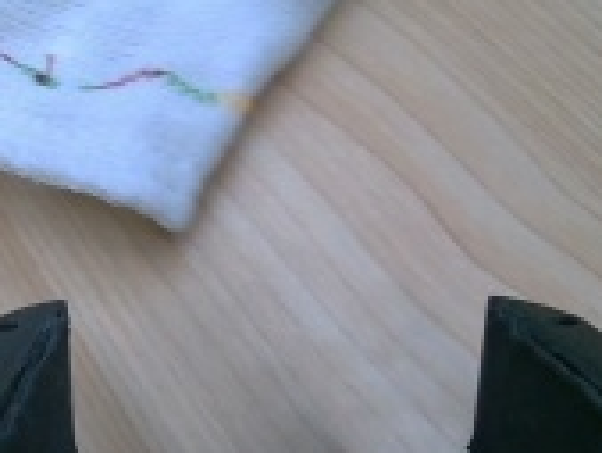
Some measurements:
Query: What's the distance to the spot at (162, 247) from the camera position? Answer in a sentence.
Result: In this image, the depth of the spot at (162, 247) is roughly 13.7cm.
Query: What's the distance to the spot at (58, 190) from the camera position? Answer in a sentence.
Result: In this image, the depth of the spot at (58, 190) is roughly 13.8cm.
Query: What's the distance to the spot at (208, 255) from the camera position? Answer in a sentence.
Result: In this image, the depth of the spot at (208, 255) is roughly 13.8cm.
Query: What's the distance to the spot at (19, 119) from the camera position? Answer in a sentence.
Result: In this image, the depth of the spot at (19, 119) is roughly 13.7cm.
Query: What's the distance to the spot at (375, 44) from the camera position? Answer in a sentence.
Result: In this image, the depth of the spot at (375, 44) is roughly 17.4cm.
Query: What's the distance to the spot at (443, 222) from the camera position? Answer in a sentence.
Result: In this image, the depth of the spot at (443, 222) is roughly 15.2cm.
